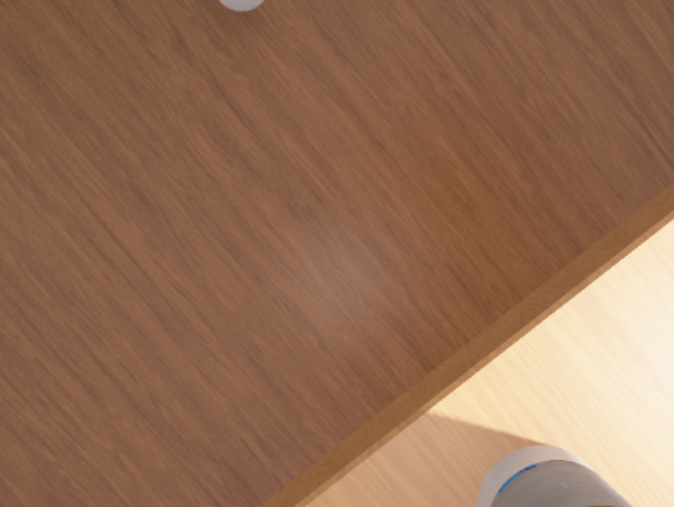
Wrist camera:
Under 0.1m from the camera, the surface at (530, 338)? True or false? false
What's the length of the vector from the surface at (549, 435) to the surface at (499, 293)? 0.950m
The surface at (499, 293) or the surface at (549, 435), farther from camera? the surface at (499, 293)
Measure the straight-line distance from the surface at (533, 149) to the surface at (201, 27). 0.558m
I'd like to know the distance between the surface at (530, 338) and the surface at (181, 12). 0.995m
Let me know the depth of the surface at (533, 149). 1.188m
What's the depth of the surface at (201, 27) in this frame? 1.129m
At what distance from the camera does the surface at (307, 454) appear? 1.209m
